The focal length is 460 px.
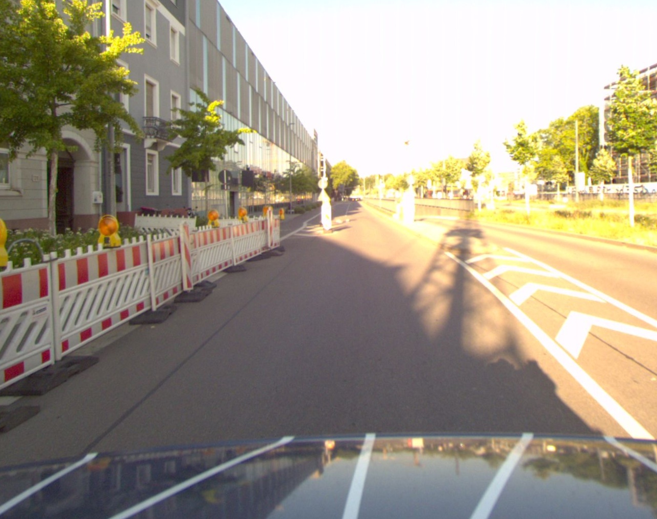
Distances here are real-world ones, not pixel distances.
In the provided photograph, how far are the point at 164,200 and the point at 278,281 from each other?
1829 cm

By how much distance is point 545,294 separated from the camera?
7.34m

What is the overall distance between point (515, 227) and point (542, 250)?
29.6 ft

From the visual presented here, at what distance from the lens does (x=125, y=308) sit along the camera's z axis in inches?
236

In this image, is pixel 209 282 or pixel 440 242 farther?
pixel 440 242

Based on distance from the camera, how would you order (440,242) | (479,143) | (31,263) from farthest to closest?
1. (479,143)
2. (440,242)
3. (31,263)

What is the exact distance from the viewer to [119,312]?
5885 mm

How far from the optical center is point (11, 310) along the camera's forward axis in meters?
4.13

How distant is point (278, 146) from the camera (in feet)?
213

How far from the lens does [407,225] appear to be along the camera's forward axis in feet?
79.6

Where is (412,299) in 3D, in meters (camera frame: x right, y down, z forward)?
(1.41, 0.62, 7.56)

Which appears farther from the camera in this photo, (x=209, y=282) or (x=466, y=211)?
(x=466, y=211)

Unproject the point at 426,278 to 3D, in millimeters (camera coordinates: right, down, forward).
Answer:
(2019, 363, 9365)

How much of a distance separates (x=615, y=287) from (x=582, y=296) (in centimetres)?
107

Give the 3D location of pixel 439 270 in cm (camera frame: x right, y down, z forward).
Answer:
(253, 21, 1025)

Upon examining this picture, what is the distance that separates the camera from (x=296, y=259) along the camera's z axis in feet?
43.0

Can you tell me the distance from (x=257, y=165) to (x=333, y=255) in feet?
129

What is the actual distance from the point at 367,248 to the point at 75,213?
39.1 feet

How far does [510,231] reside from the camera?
65.8 ft

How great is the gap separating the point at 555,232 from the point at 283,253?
33.6ft

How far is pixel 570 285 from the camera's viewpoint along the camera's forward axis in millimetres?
7919

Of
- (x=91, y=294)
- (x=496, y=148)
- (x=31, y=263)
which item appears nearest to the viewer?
(x=91, y=294)

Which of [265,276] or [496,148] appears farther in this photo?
[496,148]
